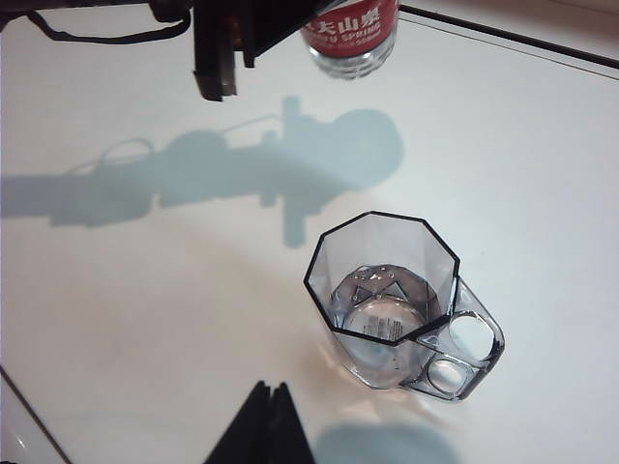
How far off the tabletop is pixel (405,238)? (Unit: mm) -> roughly 85 mm
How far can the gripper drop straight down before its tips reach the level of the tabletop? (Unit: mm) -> roughly 206 mm
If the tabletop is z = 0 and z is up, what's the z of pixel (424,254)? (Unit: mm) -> roughly 76 mm
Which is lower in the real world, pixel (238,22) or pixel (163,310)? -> pixel (163,310)
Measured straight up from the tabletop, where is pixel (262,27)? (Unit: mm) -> roughly 190 mm
